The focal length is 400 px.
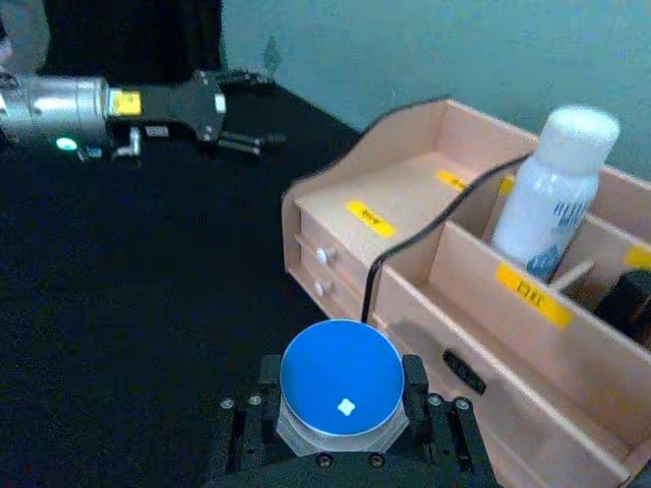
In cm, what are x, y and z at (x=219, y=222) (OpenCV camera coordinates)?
(-11.5, -2.5, 44.5)

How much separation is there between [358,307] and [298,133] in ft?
1.26

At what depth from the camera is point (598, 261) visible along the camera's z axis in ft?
0.86

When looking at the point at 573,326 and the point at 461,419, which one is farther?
the point at 573,326

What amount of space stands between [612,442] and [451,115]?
0.29 m

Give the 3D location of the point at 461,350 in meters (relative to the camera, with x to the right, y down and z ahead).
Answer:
(0.079, 0.061, 0.229)

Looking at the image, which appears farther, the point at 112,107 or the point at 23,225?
the point at 23,225

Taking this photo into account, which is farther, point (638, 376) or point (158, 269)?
point (158, 269)

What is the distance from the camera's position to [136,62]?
85.6 cm

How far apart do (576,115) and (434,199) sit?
139 millimetres

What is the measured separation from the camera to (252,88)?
0.39 metres

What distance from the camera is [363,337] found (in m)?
0.16

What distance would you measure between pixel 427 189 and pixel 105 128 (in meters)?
0.28

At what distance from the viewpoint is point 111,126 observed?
335 mm

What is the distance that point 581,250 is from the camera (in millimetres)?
269

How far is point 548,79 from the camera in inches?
15.23

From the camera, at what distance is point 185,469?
252 mm

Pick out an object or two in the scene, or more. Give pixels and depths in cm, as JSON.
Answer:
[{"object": "jar", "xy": [340, 379], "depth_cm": 15.3}]
